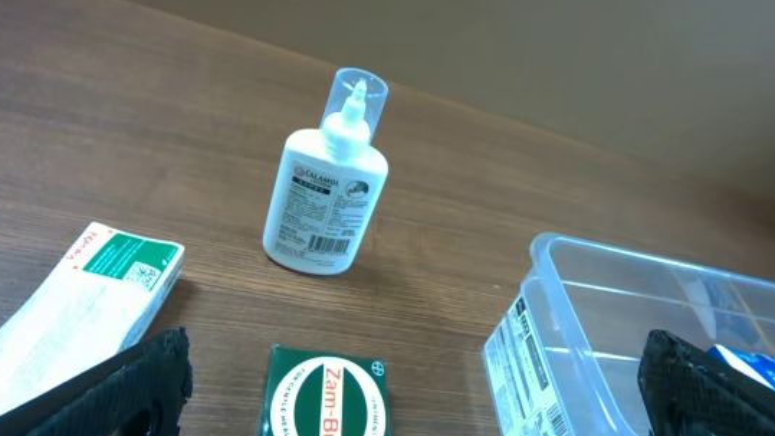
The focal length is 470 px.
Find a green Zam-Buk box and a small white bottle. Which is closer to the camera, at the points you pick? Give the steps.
Green Zam-Buk box: pixel (325, 396), depth ≈ 22.4 cm
Small white bottle: pixel (332, 174), depth ≈ 26.5 cm
Comparison: 22.4 < 26.5
Closer to the camera: green Zam-Buk box
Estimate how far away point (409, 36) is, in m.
0.574
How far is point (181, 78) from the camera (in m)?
0.437
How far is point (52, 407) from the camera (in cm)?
6.3
